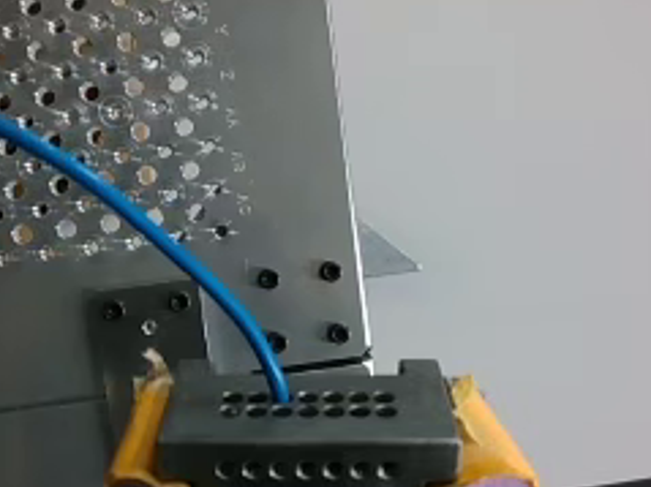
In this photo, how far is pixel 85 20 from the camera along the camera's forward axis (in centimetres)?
37.3

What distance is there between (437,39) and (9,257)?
0.230 metres

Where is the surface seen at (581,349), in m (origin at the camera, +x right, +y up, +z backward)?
(0.135, -0.056, -0.436)

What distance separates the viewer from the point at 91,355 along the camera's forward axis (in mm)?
376

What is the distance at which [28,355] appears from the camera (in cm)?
37.3

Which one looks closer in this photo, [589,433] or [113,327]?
[113,327]

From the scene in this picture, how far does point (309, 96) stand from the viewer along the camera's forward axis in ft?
1.263

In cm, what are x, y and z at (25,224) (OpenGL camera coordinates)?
(-13.7, 0.9, -37.2)

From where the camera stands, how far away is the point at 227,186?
38.1 cm

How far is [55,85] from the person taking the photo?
372 mm

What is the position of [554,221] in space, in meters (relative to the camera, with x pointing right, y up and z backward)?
(0.117, 0.011, -0.428)

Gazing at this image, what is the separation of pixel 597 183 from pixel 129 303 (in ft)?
0.799

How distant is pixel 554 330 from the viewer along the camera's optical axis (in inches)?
17.06

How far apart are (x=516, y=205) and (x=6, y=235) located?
0.249 m

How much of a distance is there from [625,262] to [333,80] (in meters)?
0.181

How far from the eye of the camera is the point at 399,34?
41.0cm

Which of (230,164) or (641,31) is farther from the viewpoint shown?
(641,31)

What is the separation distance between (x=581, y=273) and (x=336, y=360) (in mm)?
140

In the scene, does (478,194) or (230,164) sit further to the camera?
(478,194)

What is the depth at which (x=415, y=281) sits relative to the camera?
1.379ft

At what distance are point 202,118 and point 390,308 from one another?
134 mm
